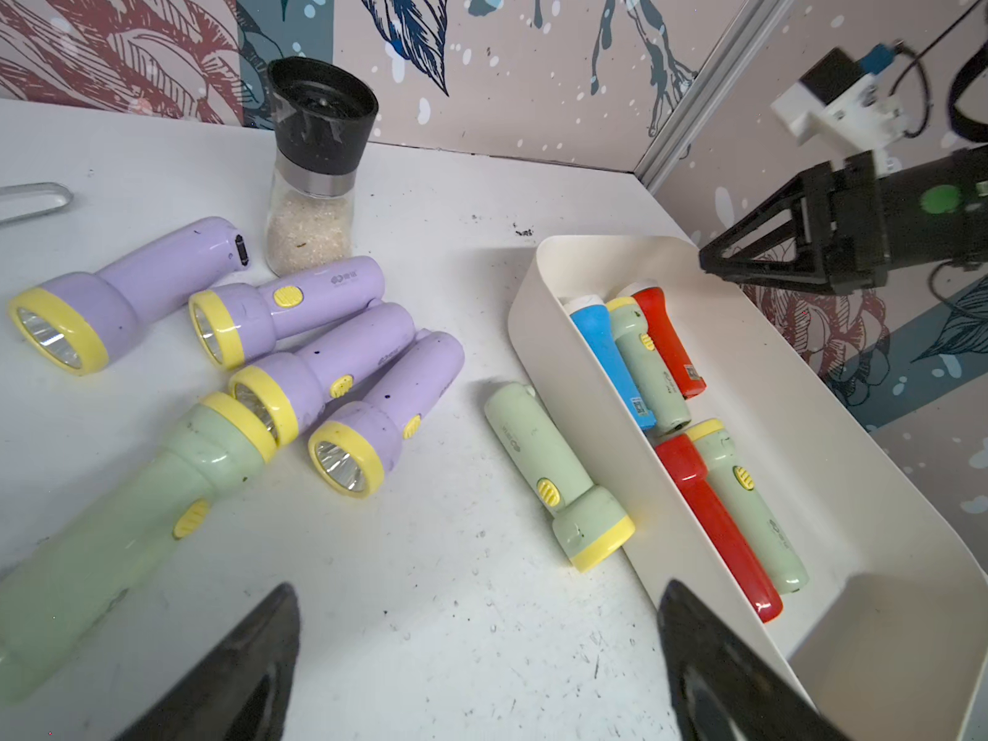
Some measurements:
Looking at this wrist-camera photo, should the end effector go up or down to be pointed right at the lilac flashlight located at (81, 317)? up
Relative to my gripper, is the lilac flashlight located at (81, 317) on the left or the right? left
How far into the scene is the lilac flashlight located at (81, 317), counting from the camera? 8.1 inches
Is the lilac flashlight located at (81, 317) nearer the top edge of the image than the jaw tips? yes
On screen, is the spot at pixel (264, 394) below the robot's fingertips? no
